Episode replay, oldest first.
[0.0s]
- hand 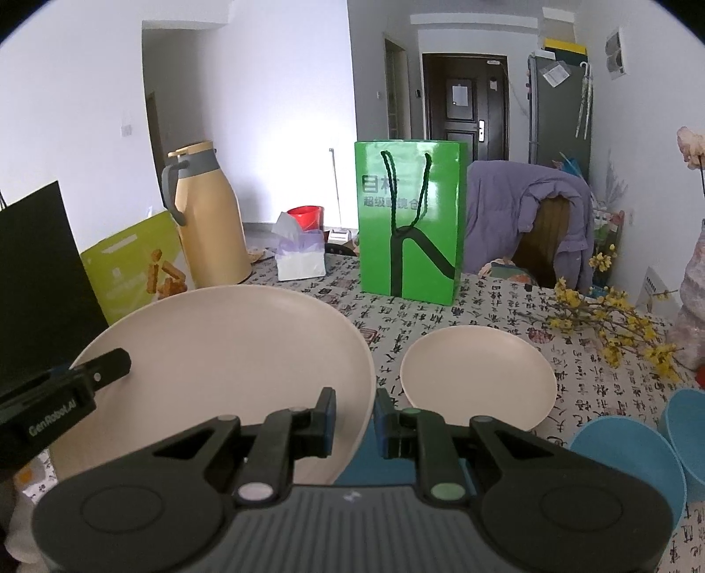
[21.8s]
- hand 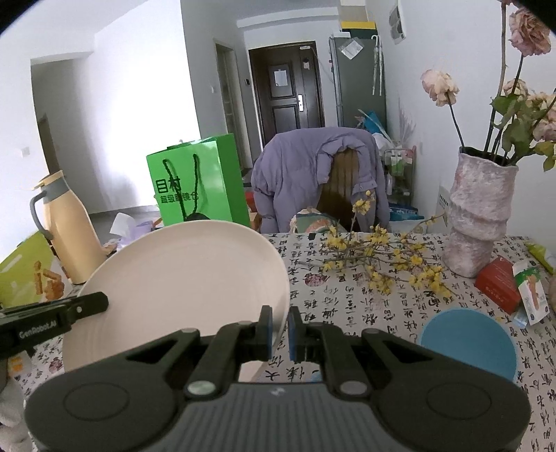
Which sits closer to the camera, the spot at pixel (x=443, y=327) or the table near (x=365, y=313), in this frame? the spot at pixel (x=443, y=327)
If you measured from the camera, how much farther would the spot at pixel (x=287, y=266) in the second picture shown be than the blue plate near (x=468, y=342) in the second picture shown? 27.1 cm
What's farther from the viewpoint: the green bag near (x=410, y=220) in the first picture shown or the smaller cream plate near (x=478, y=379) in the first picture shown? the green bag
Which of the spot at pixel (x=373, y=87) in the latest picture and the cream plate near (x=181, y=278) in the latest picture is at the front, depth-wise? the cream plate near (x=181, y=278) in the latest picture
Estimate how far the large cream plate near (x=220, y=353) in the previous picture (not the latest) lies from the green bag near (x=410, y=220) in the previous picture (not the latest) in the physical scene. 40.4 cm
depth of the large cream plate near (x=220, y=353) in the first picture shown 20.0 cm
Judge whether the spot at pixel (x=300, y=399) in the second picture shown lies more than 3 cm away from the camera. yes
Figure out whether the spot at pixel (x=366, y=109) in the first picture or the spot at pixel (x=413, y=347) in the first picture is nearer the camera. the spot at pixel (x=413, y=347) in the first picture
